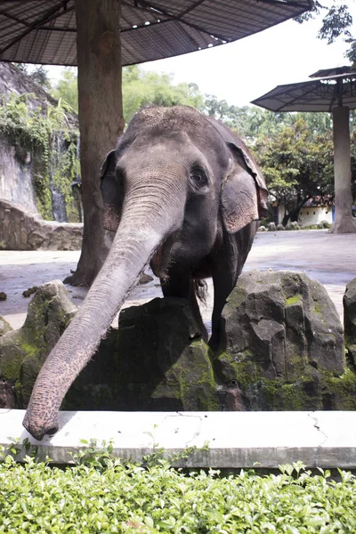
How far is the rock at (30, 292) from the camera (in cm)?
724.6
